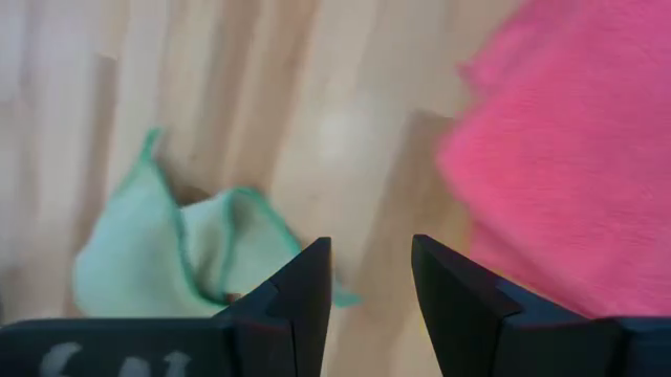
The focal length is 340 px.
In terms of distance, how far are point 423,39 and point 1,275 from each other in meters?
0.535

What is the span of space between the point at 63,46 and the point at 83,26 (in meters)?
0.033

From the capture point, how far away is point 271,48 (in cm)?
25.9

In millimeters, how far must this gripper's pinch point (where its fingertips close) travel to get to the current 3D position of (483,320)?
50

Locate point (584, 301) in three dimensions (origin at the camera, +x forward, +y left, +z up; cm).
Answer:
(14.8, -10.8, -4.8)

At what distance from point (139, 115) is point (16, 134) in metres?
0.178

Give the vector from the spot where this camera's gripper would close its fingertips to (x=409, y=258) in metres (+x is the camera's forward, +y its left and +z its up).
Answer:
(0.136, -0.041, -0.029)

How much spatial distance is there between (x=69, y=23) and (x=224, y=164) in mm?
214

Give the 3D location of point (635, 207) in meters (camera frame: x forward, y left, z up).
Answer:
(0.129, -0.114, -0.006)

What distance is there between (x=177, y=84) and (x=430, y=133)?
216 mm

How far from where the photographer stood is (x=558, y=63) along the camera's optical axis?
12.9cm

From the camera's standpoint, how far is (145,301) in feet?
0.922

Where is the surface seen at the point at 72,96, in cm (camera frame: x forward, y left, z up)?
(33.1, 26.2, 9.4)

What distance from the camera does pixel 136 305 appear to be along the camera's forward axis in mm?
280

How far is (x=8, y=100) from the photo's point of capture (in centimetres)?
36.1

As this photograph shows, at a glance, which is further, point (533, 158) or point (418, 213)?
point (418, 213)

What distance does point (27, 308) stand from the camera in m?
0.397

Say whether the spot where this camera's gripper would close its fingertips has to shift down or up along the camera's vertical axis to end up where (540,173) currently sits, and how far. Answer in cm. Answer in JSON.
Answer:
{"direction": "up", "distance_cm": 2.7}

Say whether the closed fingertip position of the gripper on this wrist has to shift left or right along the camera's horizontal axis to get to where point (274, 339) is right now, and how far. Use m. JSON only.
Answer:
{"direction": "left", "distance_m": 0.019}

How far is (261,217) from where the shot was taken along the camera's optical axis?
0.896 feet

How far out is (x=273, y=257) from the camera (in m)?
0.269

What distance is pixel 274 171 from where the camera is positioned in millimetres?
271

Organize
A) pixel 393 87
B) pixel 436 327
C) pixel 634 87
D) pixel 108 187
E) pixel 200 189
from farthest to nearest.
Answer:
pixel 108 187, pixel 200 189, pixel 393 87, pixel 634 87, pixel 436 327

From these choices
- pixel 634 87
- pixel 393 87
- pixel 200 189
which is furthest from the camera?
pixel 200 189

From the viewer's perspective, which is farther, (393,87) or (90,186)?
(90,186)

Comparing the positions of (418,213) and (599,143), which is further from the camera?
(418,213)

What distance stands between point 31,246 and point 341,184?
37.8 centimetres
